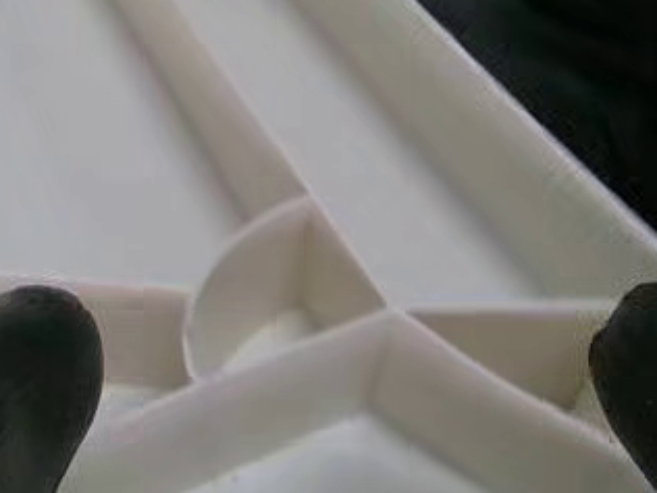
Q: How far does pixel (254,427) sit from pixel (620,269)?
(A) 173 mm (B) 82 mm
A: B
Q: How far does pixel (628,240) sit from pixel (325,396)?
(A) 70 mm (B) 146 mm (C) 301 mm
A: A
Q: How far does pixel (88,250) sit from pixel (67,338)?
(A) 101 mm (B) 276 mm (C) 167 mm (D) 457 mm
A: A
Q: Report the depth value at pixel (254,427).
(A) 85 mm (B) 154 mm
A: B
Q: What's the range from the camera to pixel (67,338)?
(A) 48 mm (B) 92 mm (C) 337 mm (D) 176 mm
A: B
